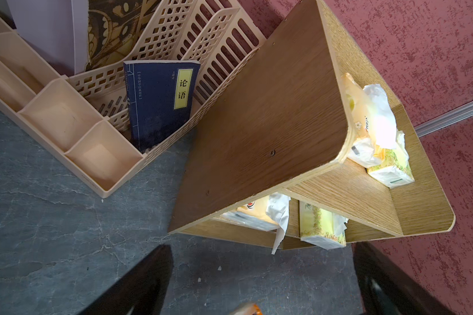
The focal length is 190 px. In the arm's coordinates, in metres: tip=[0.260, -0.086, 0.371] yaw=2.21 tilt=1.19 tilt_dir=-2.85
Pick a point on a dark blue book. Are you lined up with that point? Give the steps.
Dark blue book: at (160, 82)
Spot straight below the gripper: (125, 273)
Gap right in the picture ≈ -0.063 m, after correcting for the viewing angle (in raw pixels, the point is right of the landing spot)
Gap up in the picture ≈ 0.275 m
Picture right, in the arm's axes = (cos(yaw), sin(yaw)) = (cos(2.21), sin(2.21)) = (-0.597, 0.803)
Picture up, in the arm's axes = (-sin(yaw), cos(yaw)) = (-0.803, -0.597)
Move = gap right × picture right + gap up × picture up = -0.063 × (-0.597, 0.803) + 0.275 × (-0.803, -0.597) = (-0.183, -0.215) m
Goal = tip + move = (0.260, -0.086) + (-0.183, -0.215) = (0.077, -0.301) m
Distance to move = √((-0.183)² + (-0.215)²) = 0.282 m
Lined up (within 0.02 m)? 0.282 ≥ 0.02, so no
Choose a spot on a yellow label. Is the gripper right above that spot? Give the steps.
Yellow label: at (185, 73)
Spot straight below the gripper: (125, 273)
Gap right in the picture ≈ -0.032 m, after correcting for the viewing angle (in raw pixels, the point is right of the landing spot)
Gap up in the picture ≈ 0.309 m
Picture right, in the arm's axes = (cos(yaw), sin(yaw)) = (cos(2.21), sin(2.21)) = (-0.597, 0.803)
Picture up, in the arm's axes = (-sin(yaw), cos(yaw)) = (-0.803, -0.597)
Move = gap right × picture right + gap up × picture up = -0.032 × (-0.597, 0.803) + 0.309 × (-0.803, -0.597) = (-0.229, -0.210) m
Goal = tip + move = (0.260, -0.086) + (-0.229, -0.210) = (0.031, -0.296) m
Distance to move = √((-0.229)² + (-0.210)²) = 0.311 m
Lined up (within 0.02 m)? 0.311 ≥ 0.02, so no
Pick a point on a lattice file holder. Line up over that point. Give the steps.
Lattice file holder: at (73, 113)
Spot straight below the gripper: (125, 273)
Gap right in the picture ≈ -0.163 m
Gap up in the picture ≈ 0.218 m
Picture right, in the arm's axes = (cos(yaw), sin(yaw)) = (cos(2.21), sin(2.21)) = (-0.597, 0.803)
Picture up, in the arm's axes = (-sin(yaw), cos(yaw)) = (-0.803, -0.597)
Move = gap right × picture right + gap up × picture up = -0.163 × (-0.597, 0.803) + 0.218 × (-0.803, -0.597) = (-0.078, -0.261) m
Goal = tip + move = (0.260, -0.086) + (-0.078, -0.261) = (0.182, -0.347) m
Distance to move = √((-0.078)² + (-0.261)²) = 0.272 m
Lined up already (within 0.02 m)? 0.272 ≥ 0.02, so no
